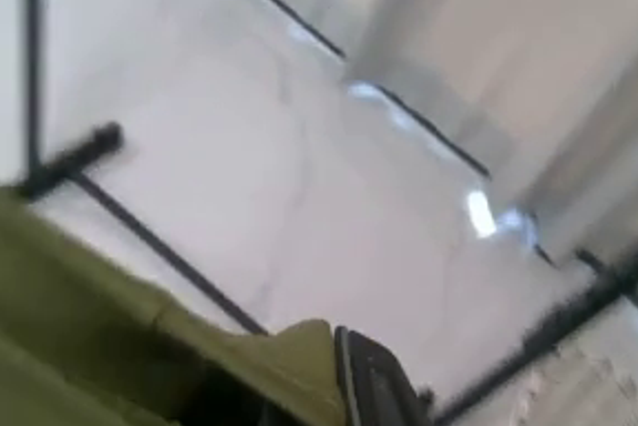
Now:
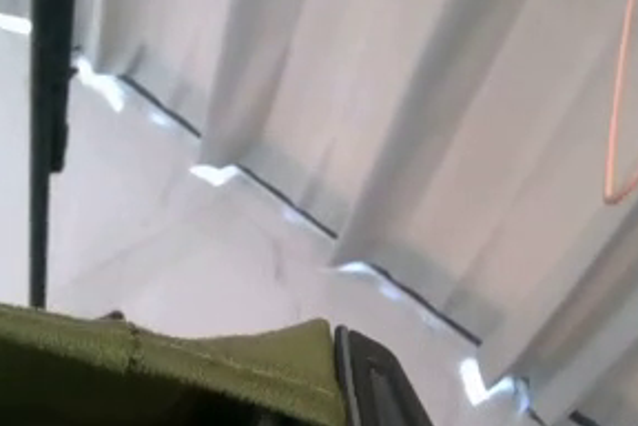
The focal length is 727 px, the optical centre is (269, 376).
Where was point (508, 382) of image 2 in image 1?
[516, 217]
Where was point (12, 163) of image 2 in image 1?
out of view
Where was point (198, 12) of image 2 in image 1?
out of view
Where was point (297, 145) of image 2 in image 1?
out of view
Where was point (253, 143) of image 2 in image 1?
out of view
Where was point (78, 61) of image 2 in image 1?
out of view
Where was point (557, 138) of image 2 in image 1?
out of view
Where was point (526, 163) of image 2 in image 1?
out of view
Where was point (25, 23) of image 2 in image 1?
out of view
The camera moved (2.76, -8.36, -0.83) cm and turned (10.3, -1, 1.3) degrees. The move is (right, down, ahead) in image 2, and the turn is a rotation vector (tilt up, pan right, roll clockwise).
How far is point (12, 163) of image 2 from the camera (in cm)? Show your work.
Match in image 1: out of view, so can't triangulate
Depth by eye: about 155.4 cm
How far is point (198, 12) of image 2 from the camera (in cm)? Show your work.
Match in image 1: out of view, so can't triangulate
Depth by eye: about 157.5 cm
